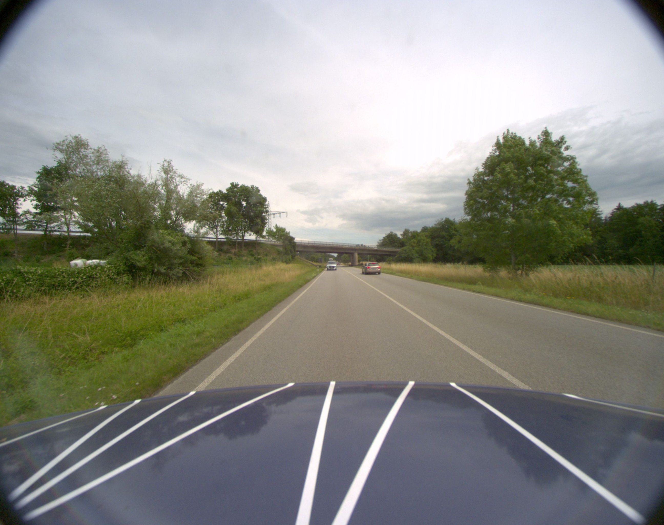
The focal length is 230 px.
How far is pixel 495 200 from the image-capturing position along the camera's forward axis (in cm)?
1509

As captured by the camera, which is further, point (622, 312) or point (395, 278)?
point (395, 278)

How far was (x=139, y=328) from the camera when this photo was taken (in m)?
6.17

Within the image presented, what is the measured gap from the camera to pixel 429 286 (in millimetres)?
14318

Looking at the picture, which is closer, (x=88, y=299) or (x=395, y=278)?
(x=88, y=299)

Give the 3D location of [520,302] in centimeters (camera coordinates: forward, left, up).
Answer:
(818, -656, -130)

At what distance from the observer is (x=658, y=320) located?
6162 millimetres

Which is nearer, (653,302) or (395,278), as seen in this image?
(653,302)

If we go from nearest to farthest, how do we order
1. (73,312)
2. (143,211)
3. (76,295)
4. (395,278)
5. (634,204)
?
(73,312)
(76,295)
(143,211)
(395,278)
(634,204)

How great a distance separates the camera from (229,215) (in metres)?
47.9

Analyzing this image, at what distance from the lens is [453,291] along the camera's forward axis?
475 inches

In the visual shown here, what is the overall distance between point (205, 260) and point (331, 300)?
10220 millimetres

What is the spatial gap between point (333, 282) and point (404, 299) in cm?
962

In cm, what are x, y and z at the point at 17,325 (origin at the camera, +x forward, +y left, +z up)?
(634, 859, -165)

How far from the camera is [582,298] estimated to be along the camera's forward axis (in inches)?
340

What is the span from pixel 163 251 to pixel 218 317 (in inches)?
284

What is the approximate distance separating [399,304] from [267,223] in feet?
166

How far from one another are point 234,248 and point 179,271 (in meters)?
41.7

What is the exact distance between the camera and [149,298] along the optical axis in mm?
9674

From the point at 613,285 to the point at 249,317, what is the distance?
12.4 meters

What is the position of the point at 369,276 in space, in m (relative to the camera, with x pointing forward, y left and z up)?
(24.85, -3.89, -1.21)

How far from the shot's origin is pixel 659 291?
26.0ft

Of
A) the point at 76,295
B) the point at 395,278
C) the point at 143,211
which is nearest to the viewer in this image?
the point at 76,295
